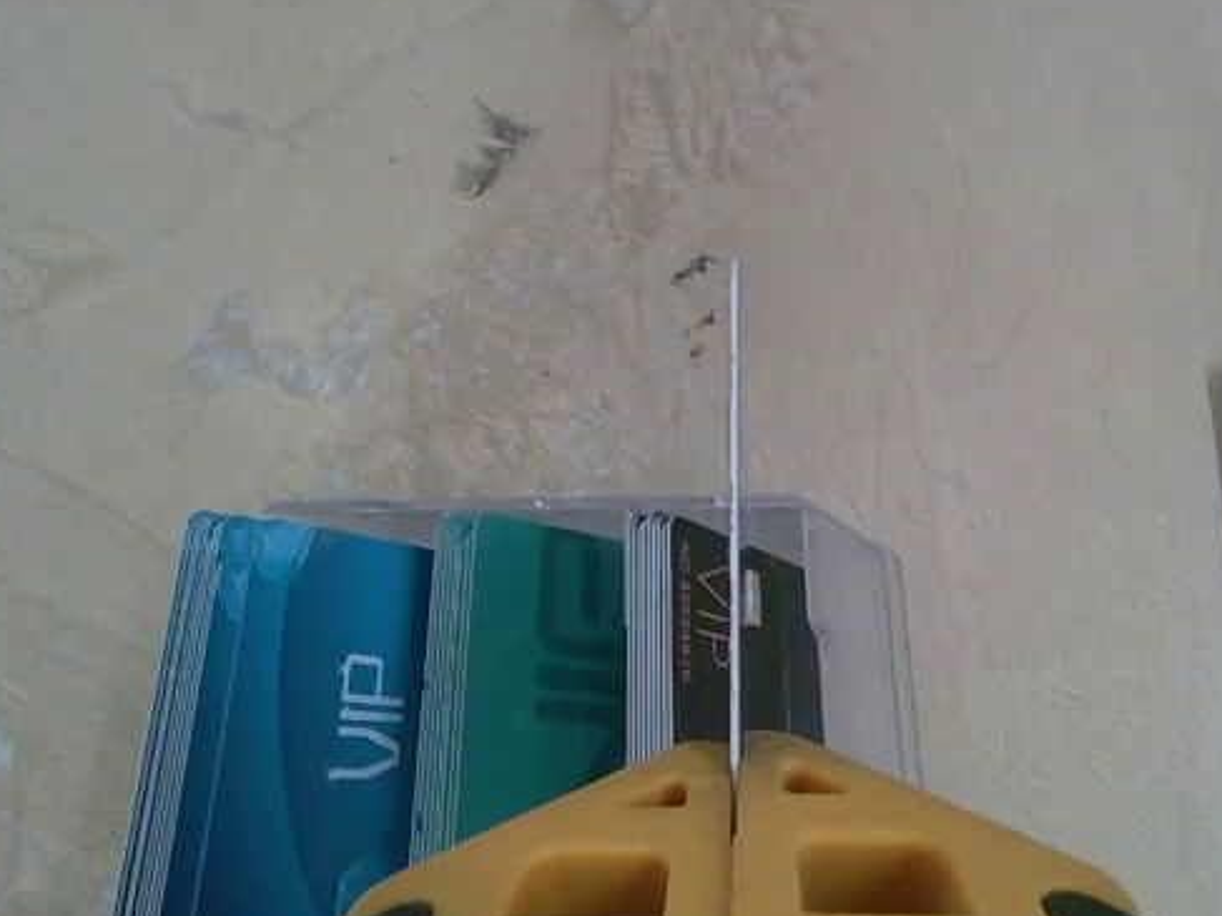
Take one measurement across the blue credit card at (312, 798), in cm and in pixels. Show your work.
Actual size ~ 4.1 cm
Edge pixels: (145, 766), (409, 817)
Apparent size = sqrt((409 - 145)**2 + (817 - 766)**2) = 269 px
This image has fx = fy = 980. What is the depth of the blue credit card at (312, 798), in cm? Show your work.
Distance = focal length * actual size / apparent size = 980 * 4.1 / 269 = 14.9 cm
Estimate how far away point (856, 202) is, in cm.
26.3
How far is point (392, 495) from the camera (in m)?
0.247
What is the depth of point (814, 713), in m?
0.179
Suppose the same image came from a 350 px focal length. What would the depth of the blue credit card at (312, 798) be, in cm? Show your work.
Distance = focal length * actual size / apparent size = 350 * 4.1 / 269 = 5.3 cm
